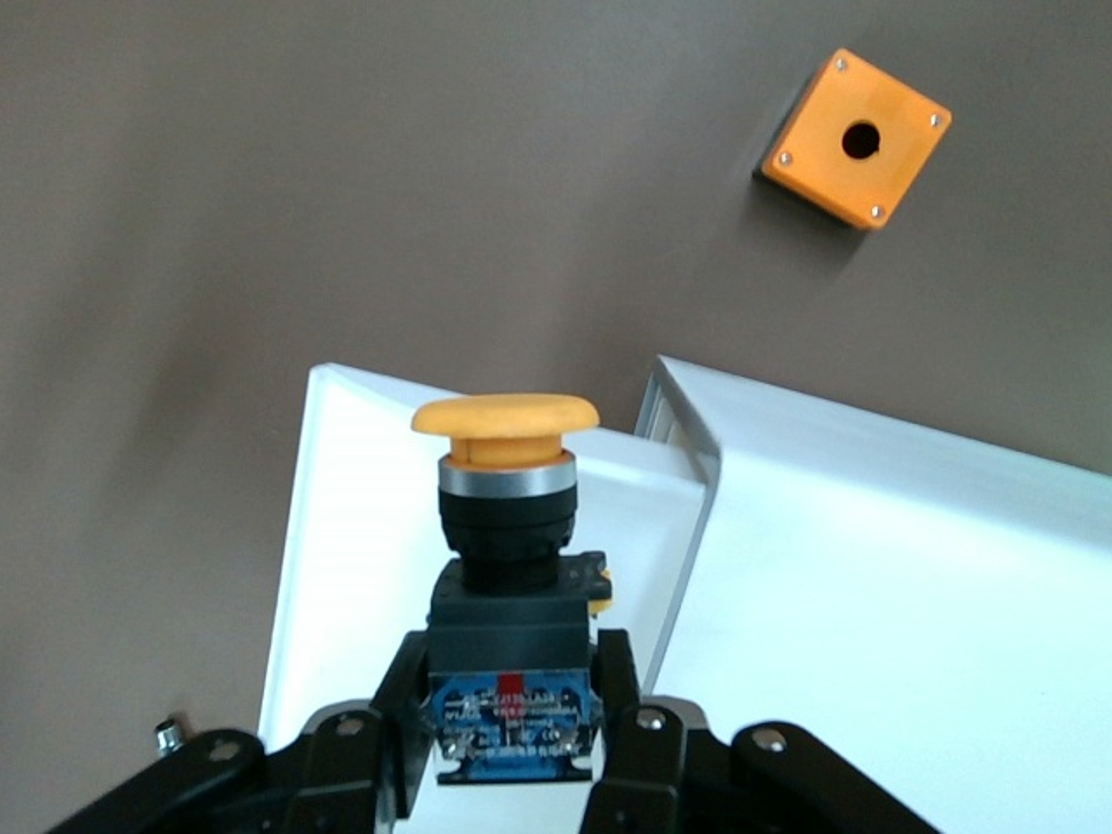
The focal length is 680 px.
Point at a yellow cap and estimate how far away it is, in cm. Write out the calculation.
Pixel: (496, 430)
Opposite edges: (417, 431), (569, 431)
Apparent span = 569 - 417 = 152 px
Physical span ≈ 3.2 cm
Distance from the camera = focal length × physical span / apparent span = 680 × 3.2 / 152 = 14.3 cm
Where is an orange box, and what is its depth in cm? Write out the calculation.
Pixel: (859, 138)
Opposite edges: (796, 106), (915, 178)
Apparent span = √((915 - 796)² + (178 - 106)²) = 139 px
Physical span ≈ 8.2 cm
Distance from the camera = focal length × physical span / apparent span = 680 × 8.2 / 139 = 40.1 cm
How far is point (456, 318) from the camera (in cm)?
49.5
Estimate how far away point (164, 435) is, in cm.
53.1
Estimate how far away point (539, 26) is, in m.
0.44
